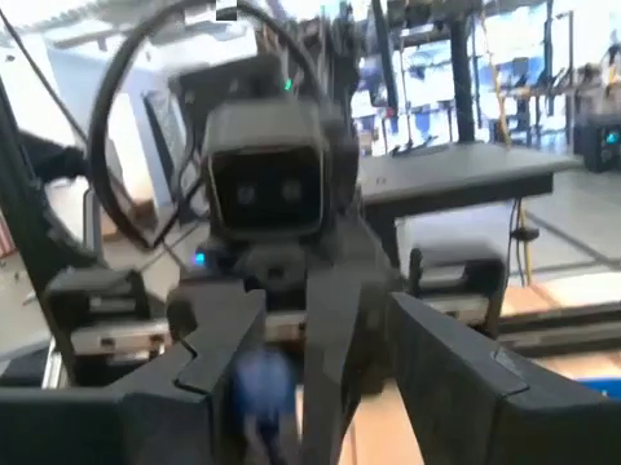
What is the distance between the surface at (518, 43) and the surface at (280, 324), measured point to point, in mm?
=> 5097 mm.
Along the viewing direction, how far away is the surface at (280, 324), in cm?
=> 16.8 cm.
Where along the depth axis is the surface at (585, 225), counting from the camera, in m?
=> 3.090 m.
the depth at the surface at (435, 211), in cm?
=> 79.0 cm.
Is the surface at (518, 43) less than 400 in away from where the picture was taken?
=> Yes.
